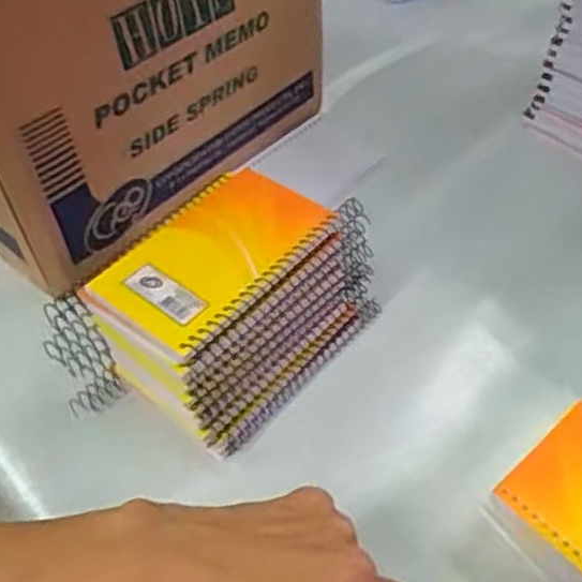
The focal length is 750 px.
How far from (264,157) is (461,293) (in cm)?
21.4

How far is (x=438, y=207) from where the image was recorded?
0.603 m

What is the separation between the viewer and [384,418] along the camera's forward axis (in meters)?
0.480

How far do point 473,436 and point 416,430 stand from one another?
0.035 meters

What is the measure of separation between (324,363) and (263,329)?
8.0 centimetres

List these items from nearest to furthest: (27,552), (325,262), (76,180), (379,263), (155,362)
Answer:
(27,552), (155,362), (325,262), (76,180), (379,263)

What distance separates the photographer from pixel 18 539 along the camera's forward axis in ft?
1.081

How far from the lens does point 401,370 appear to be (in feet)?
1.642

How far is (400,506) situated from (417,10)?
0.598 meters

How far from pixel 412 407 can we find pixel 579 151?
0.304 metres

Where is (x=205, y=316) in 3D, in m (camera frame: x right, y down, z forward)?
(-0.046, 0.013, 0.412)

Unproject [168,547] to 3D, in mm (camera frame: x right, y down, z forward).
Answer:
(-48, 101, 314)

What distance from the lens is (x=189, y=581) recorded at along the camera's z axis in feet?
0.994

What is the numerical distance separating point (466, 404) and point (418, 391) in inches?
1.25

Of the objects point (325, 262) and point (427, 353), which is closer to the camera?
point (325, 262)

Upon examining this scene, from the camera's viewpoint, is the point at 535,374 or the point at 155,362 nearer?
the point at 155,362

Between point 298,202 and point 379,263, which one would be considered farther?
point 379,263

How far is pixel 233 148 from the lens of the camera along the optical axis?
615mm

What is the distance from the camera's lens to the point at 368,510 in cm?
45.0

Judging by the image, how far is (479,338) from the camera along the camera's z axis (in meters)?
0.514

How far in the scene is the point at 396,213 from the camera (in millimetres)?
595

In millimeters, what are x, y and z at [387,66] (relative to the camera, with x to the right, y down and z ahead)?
(97, -227, 732)

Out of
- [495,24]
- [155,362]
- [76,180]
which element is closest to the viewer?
[155,362]
